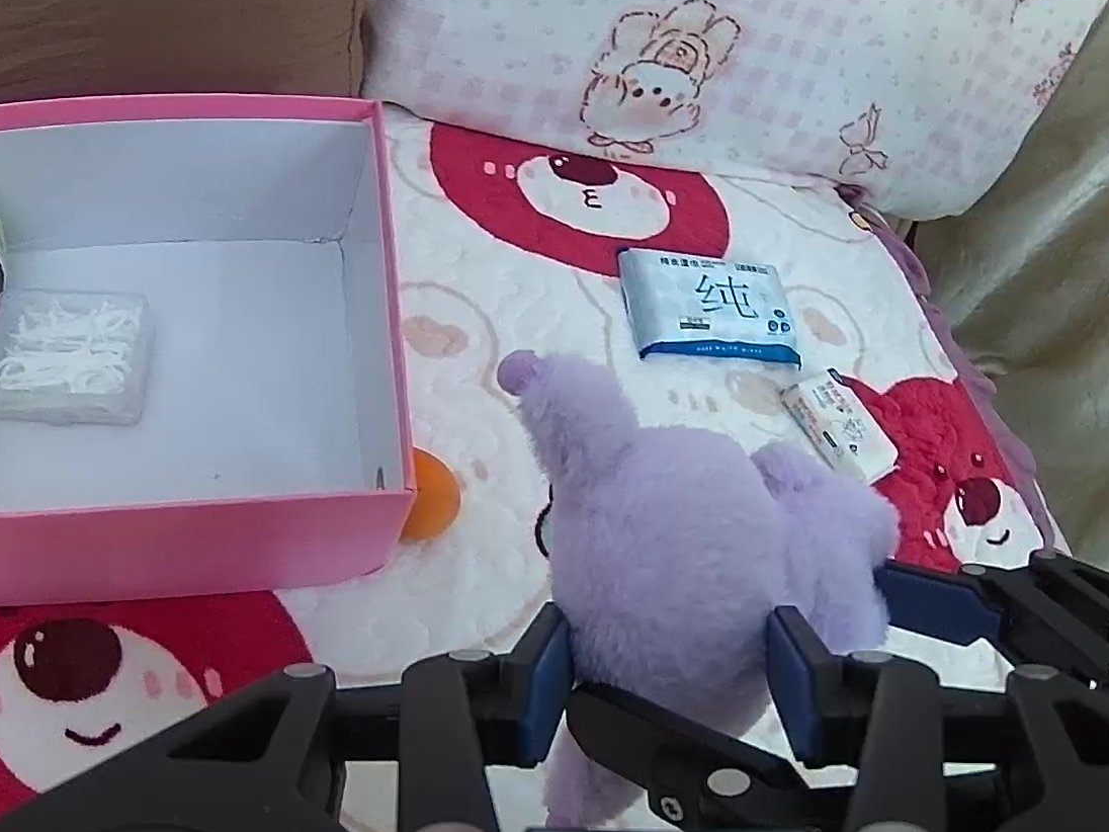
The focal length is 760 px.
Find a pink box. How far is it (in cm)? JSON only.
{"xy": [124, 543], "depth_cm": 21.2}
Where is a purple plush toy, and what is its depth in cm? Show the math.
Pixel: (681, 532)
Opposite edges: (618, 685), (718, 434)
Apparent size = sqrt((718 - 618)^2 + (685 - 434)^2) = 270 px
Actual size ≈ 5.4 cm
Depth = focal length * actual size / apparent size = 760 * 5.4 / 270 = 15.2 cm
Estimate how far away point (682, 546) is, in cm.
14.0
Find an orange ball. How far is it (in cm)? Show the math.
Pixel: (433, 507)
Opposite edges: (427, 541), (439, 458)
Apparent size = sqrt((439 - 427)^2 + (541 - 458)^2) = 84 px
Actual size ≈ 3.9 cm
Depth = focal length * actual size / apparent size = 760 * 3.9 / 84 = 35.3 cm
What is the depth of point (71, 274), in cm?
30.6
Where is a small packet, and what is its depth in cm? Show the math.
Pixel: (838, 421)
Opposite edges: (804, 380), (879, 480)
Apparent size = sqrt((879 - 804)^2 + (480 - 380)^2) = 125 px
Actual size ≈ 8.2 cm
Depth = focal length * actual size / apparent size = 760 * 8.2 / 125 = 49.9 cm
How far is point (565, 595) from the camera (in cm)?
14.2
